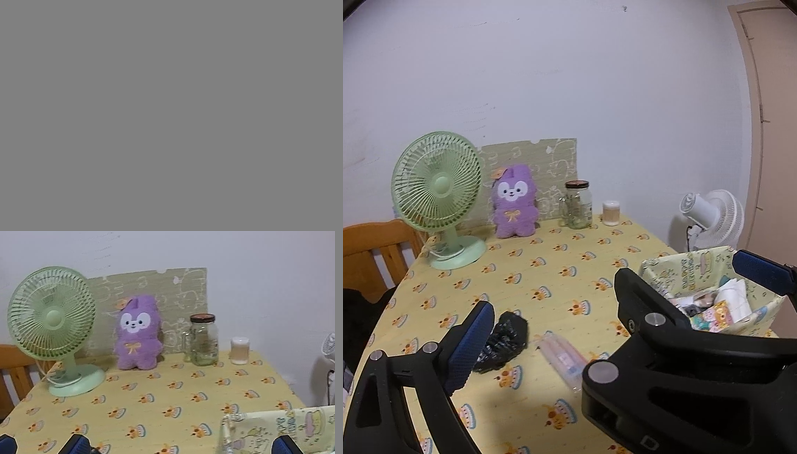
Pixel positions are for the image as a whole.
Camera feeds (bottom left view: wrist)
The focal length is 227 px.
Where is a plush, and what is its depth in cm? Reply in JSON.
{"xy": [139, 333], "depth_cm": 61.8}
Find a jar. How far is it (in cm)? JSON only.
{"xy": [203, 340], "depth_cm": 62.1}
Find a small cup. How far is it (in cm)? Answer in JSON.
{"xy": [240, 350], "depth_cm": 62.9}
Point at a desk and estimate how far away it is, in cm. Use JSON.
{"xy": [168, 404], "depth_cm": 48.0}
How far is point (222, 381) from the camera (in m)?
0.551
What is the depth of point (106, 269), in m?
0.628
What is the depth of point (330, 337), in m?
0.633
